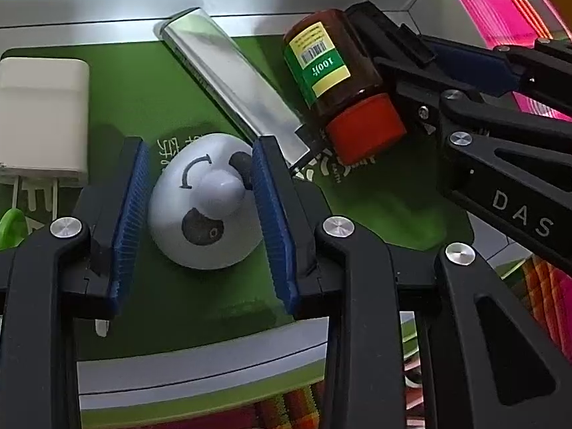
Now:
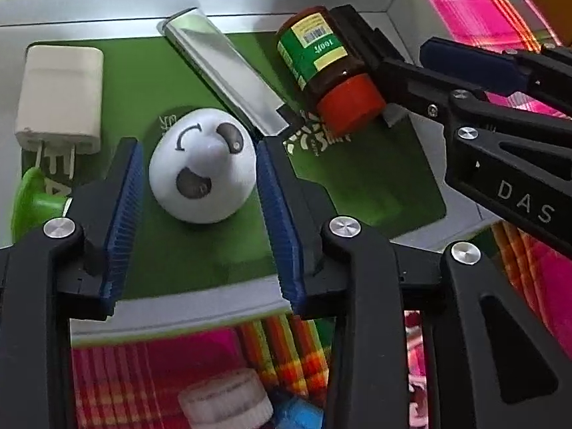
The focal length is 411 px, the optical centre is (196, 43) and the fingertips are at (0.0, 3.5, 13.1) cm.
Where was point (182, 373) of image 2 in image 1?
out of view
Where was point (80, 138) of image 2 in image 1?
[62, 173]
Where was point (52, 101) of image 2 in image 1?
[29, 127]
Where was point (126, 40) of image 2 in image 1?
[117, 46]
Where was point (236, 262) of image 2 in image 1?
[247, 312]
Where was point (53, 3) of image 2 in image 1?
[32, 3]
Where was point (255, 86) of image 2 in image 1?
[266, 98]
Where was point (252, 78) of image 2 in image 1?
[263, 89]
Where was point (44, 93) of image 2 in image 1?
[20, 116]
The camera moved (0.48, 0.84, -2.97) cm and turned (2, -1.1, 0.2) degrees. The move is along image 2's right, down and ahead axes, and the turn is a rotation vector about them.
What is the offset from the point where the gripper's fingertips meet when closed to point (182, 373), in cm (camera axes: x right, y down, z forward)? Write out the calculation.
In image 1: out of view, so can't triangulate
Estimated depth ≈ 10.9 cm
Right of the camera ≈ -0.5 cm
Down from the camera ≈ 11.5 cm
Offset = (right, down, depth) − fingertips = (-0.5, 11.5, 10.9) − (0.0, 3.5, 13.1) = (-0.5, 8.0, -2.2) cm
Between the fingers? no
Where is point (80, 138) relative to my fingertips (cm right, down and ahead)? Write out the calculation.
In image 1: (62, 173)
Lens distortion: large, but it has little effect on this depth
With the camera's turn undone = (62, 173) rotated by (-2, 1.1, -0.2) degrees = (70, 189)
Parallax in y = 189 − 138 = 51 px
Pixels from centre = 189 − 43 = 146 px
Depth = (focal length × move down − pixels from centre × move ahead) ÷ parallax = (411 × 0.84 − 146 × (-2.97)) ÷ 51 = (345.24 − (-433.62)) ÷ 51 = 778.86 ÷ 51 = 15.3 cm
Right of the camera ≈ -4.5 cm
Down from the camera ≈ 3.7 cm
Offset = (right, down, depth) − fingertips = (-4.5, 3.7, 15.3) − (0.0, 3.5, 13.1) = (-4.5, 0.2, 2.2) cm
Between the fingers? no
